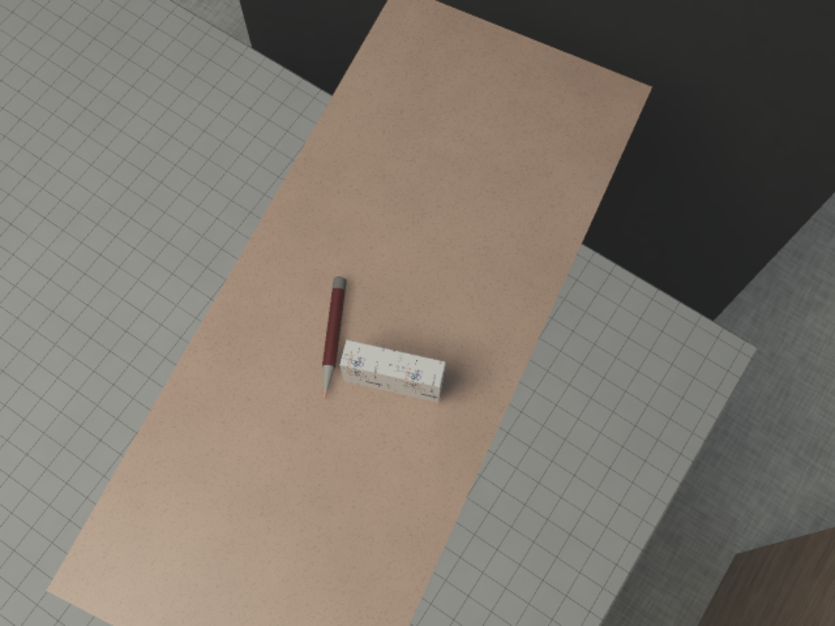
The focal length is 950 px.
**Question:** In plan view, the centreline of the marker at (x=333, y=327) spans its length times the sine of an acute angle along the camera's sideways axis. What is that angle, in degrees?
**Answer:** 4

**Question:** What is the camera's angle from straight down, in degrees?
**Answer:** 19

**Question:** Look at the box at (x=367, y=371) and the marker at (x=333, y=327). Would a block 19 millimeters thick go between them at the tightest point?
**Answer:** no

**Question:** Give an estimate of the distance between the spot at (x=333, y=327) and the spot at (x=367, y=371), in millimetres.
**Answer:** 77

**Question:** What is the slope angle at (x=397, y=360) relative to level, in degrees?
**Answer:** 0

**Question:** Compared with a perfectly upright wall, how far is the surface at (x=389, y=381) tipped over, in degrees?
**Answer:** 1

